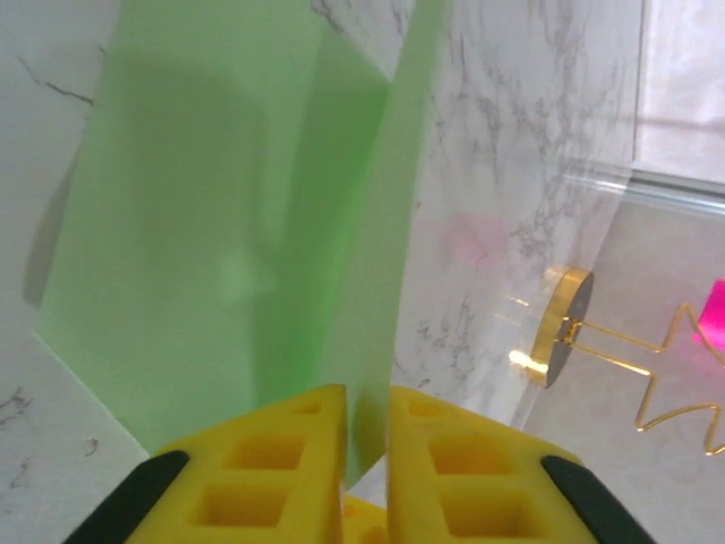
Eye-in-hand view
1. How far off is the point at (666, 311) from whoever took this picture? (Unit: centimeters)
61.9
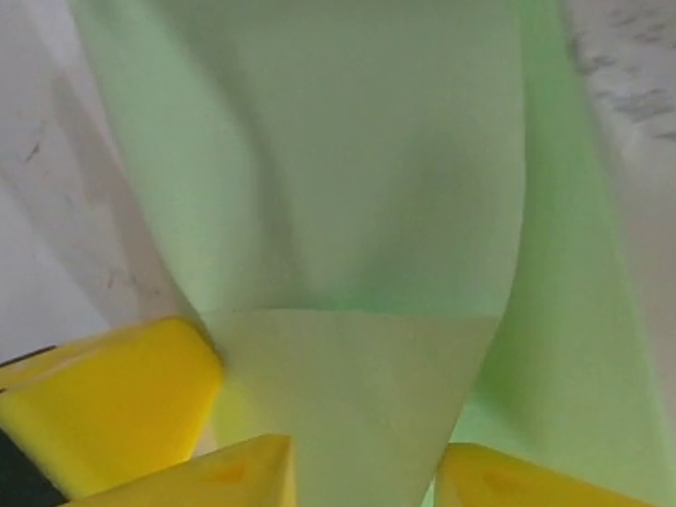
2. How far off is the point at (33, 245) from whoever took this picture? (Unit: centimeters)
19.9
